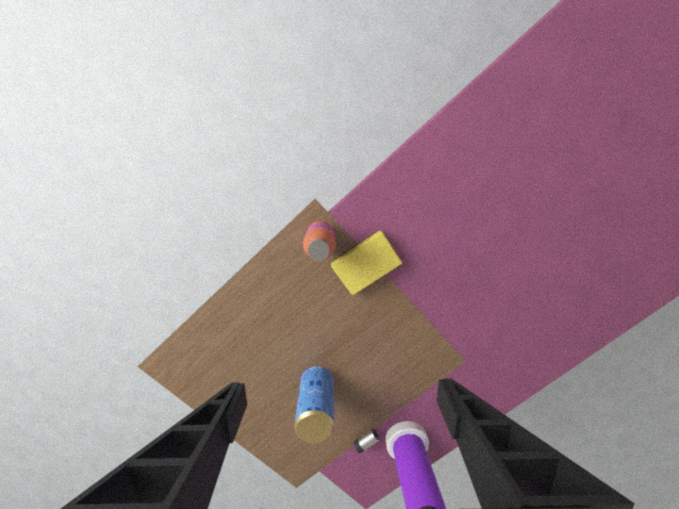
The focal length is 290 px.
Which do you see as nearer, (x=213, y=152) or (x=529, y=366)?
(x=529, y=366)

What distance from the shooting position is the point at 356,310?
55.9cm

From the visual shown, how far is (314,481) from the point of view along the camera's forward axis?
1645 mm

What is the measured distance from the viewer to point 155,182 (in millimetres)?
1202

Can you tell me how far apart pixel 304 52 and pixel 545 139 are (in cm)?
95.9

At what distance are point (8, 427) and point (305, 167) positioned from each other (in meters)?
1.997

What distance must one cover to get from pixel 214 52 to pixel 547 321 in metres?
1.346

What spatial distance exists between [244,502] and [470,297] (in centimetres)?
190.7

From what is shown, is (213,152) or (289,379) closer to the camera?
(289,379)

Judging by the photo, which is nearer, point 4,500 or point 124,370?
point 124,370

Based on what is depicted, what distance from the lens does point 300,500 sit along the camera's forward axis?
167.8cm

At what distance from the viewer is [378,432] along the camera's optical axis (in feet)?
2.089

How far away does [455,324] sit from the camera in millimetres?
575

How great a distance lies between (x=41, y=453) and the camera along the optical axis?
1.535 m

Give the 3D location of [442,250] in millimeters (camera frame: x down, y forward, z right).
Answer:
(-8, 534, 188)

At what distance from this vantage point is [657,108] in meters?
0.483

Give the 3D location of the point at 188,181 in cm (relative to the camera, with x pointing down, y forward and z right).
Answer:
(-30.1, 120.5, -62.3)
